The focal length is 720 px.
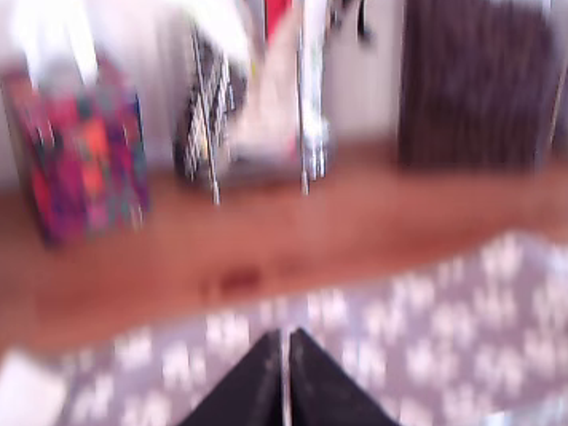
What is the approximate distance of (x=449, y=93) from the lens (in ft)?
2.15

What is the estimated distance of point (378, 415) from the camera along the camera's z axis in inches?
3.85

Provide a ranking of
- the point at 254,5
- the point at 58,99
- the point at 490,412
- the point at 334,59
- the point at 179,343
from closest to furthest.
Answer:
1. the point at 490,412
2. the point at 179,343
3. the point at 58,99
4. the point at 254,5
5. the point at 334,59

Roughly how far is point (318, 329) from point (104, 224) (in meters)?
0.21

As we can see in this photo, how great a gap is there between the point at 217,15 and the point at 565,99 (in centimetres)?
34.5

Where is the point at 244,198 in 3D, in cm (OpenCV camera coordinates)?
(-3.3, -1.2, 60.7)

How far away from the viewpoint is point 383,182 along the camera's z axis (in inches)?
24.48

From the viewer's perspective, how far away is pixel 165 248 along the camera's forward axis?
1.801ft

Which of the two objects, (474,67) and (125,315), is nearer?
(125,315)

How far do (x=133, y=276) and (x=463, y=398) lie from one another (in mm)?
243

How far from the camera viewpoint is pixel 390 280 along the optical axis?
505mm

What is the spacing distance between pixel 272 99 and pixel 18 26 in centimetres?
22.0

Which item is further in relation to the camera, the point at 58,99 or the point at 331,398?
the point at 58,99

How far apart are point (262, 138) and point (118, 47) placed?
15.1 cm

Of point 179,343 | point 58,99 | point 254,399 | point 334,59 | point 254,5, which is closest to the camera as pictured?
point 254,399

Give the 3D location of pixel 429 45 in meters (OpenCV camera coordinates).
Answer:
(0.127, -0.146, 0.630)

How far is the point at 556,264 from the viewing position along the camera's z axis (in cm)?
51.0

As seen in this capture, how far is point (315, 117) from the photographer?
2.148 feet

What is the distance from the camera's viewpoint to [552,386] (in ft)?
1.38

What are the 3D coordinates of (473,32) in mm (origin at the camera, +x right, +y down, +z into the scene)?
(163, -155, 625)

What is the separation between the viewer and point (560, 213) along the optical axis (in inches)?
22.67

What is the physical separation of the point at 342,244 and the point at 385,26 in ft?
0.84

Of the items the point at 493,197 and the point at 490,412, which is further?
the point at 493,197
